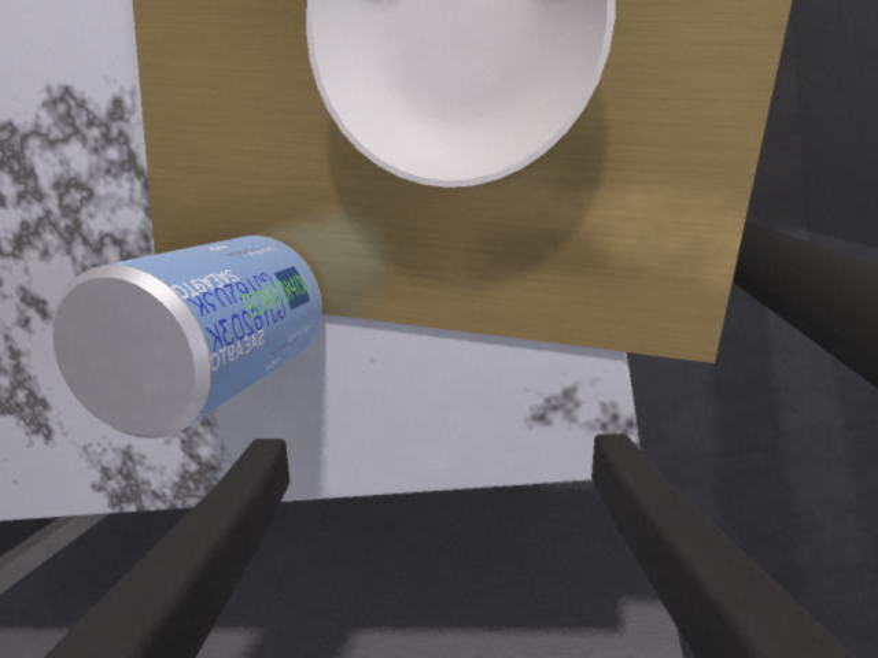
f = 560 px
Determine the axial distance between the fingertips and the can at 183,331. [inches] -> Roughly 2.9in
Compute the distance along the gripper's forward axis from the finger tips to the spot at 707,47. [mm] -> Roughly 137mm
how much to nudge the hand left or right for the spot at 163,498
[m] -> Left by 0.191m
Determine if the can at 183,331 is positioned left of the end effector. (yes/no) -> Yes
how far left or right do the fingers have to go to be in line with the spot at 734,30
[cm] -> Right by 12.6cm
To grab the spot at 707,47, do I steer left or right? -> Right
